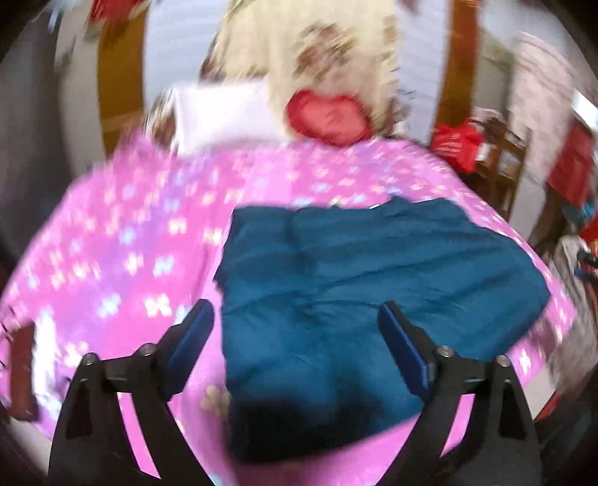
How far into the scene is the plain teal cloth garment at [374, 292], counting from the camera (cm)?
21.4 centimeters
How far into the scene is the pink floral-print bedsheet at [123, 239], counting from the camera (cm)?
34.0 centimeters
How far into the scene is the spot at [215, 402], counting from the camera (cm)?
17.2 centimeters
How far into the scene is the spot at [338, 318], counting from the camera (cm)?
19.3 centimeters
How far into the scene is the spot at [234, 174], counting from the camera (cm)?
57.9 centimeters
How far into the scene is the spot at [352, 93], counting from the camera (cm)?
101.7 centimeters
